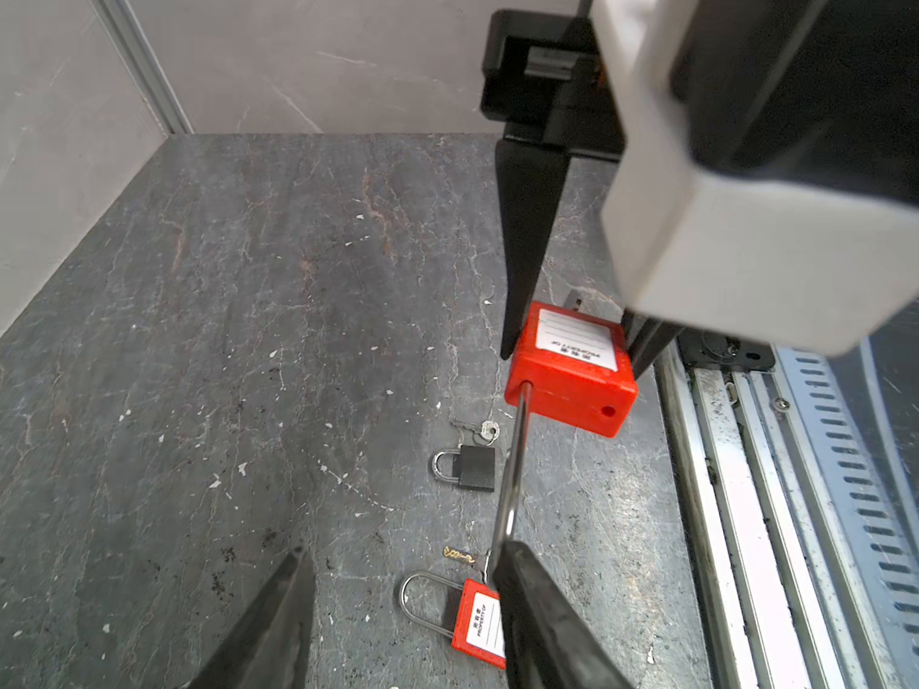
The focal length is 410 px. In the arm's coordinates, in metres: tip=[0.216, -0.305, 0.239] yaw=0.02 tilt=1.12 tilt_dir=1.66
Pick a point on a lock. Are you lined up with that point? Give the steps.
Lock: at (477, 635)
Going straight down, the gripper lands at: (451, 639)
Offset right in the picture ≈ 0.016 m
Offset up in the picture ≈ 0.002 m
Picture right, in the arm's axes = (cos(yaw), sin(yaw)) = (cos(0.02), sin(0.02)) = (1.000, 0.020)
Picture up, in the arm's axes = (-sin(yaw), cos(yaw)) = (-0.020, 1.000)
Move = offset right × picture right + offset up × picture up = 0.016 × (1.000, 0.020) + 0.002 × (-0.020, 1.000) = (0.016, 0.002) m
Goal = tip + move = (0.216, -0.305) + (0.016, 0.002) = (0.232, -0.303) m
Length of the move = √(0.016² + 0.002²) = 0.016 m
Lined up (within 0.02 m)? 0.016 < 0.02, so yes
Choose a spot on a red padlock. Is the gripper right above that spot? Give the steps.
Red padlock: at (570, 357)
Going straight down, the gripper lands at: (451, 639)
Offset right in the picture ≈ 0.055 m
Offset up in the picture ≈ 0.062 m
Picture right, in the arm's axes = (cos(yaw), sin(yaw)) = (cos(0.02), sin(0.02)) = (1.000, 0.020)
Picture up, in the arm's axes = (-sin(yaw), cos(yaw)) = (-0.020, 1.000)
Move = offset right × picture right + offset up × picture up = 0.055 × (1.000, 0.020) + 0.062 × (-0.020, 1.000) = (0.054, 0.063) m
Goal = tip + move = (0.216, -0.305) + (0.054, 0.063) = (0.270, -0.242) m
Length of the move = √(0.054² + 0.063²) = 0.083 m
Lined up (within 0.02 m)? 0.083 ≥ 0.02, so no
